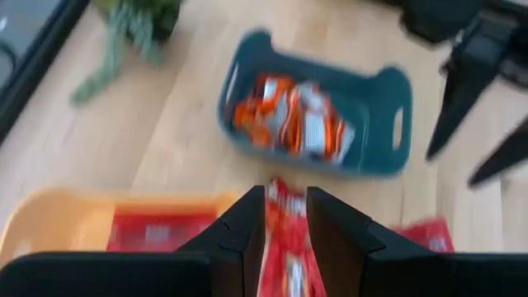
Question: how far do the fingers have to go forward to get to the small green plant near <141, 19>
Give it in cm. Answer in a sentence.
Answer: Along the tool axis, the small green plant near <141, 19> sits beyond the tool tip by 24.0 centimetres.

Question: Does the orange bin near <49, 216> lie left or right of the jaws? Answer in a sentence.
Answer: To grasp the orange bin near <49, 216>, the jaws have to slide left.

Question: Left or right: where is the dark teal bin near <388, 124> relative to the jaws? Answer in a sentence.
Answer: The lateral correction needed for the dark teal bin near <388, 124> is to the right.

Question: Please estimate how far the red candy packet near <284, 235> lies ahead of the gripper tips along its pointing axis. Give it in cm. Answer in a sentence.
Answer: The approach depth from the fingertips to the red candy packet near <284, 235> is about 15.6 centimetres.

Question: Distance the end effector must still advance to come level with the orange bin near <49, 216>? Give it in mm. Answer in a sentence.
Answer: In the gripper's forward direction, the gap from the tips to the orange bin near <49, 216> measures 110 millimetres.

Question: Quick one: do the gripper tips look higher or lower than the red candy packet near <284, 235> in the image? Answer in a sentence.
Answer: In the image, the gripper tips appear higher than the red candy packet near <284, 235>.

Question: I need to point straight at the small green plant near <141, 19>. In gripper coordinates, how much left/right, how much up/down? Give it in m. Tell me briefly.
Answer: Shift 0.155 metres left and 0.094 metres up.

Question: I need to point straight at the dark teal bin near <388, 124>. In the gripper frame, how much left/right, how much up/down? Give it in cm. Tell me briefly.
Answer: Shift 14.0 centimetres right and 2.6 centimetres down.

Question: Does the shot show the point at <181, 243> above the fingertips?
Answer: No.

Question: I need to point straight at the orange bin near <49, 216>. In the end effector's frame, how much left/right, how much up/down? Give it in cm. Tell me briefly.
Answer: It's 20.9 centimetres left and 8.4 centimetres down.

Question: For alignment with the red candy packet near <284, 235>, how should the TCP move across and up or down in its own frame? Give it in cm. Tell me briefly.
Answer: Move 0.9 centimetres right and 13.8 centimetres down.

